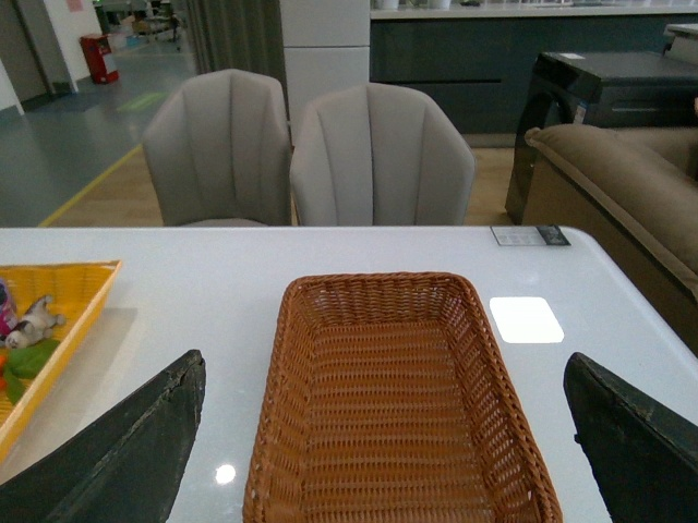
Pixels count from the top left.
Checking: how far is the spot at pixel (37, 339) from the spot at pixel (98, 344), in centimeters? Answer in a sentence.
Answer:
The real-world distance between the spot at pixel (37, 339) and the spot at pixel (98, 344) is approximately 7.1 cm.
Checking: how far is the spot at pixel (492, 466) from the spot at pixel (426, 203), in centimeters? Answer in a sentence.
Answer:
The real-world distance between the spot at pixel (492, 466) and the spot at pixel (426, 203) is approximately 85.1 cm.
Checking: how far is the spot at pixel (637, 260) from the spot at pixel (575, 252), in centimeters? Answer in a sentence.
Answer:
The real-world distance between the spot at pixel (637, 260) and the spot at pixel (575, 252) is approximately 43.2 cm.
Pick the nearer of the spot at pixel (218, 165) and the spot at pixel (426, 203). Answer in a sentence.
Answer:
When the spot at pixel (218, 165) and the spot at pixel (426, 203) are compared by distance to the camera, the closer is the spot at pixel (426, 203).
